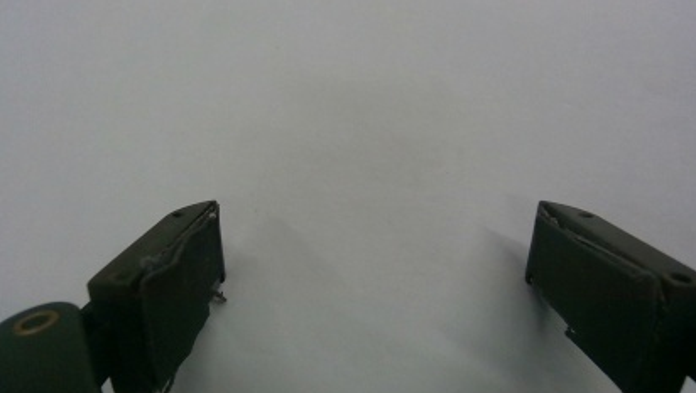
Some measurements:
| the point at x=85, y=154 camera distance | 0.12 m |
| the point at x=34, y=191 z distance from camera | 0.12 m |
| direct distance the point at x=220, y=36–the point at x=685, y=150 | 0.18 m |
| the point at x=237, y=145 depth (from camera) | 0.13 m |
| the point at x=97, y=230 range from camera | 0.11 m |
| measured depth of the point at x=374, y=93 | 0.14 m |
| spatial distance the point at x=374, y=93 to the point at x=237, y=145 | 0.05 m |
